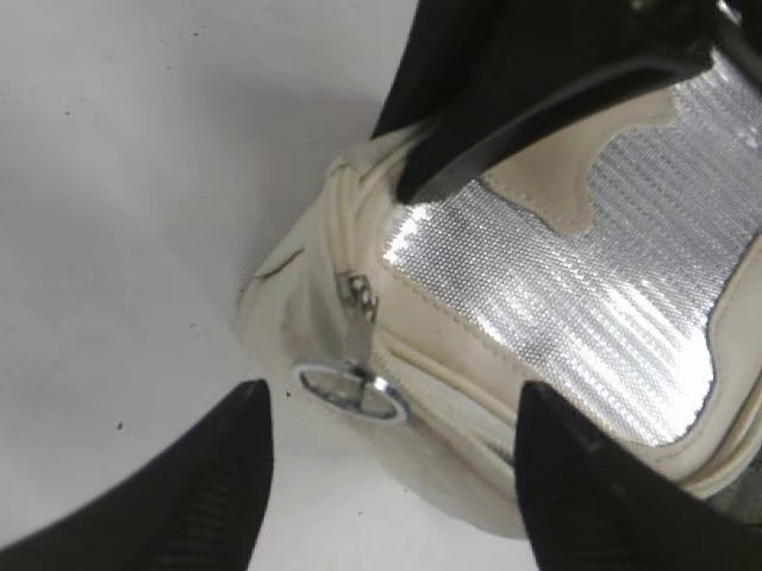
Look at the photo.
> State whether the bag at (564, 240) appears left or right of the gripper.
Right, that's it.
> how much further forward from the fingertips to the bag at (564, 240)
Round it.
Approx. 6 centimetres.
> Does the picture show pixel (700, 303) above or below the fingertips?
Pixel (700, 303) appears above the fingertips in the picture.
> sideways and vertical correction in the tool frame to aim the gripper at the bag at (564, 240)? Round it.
The gripper should go 5 centimetres right and 2 centimetres up.
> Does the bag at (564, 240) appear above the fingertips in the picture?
Yes.
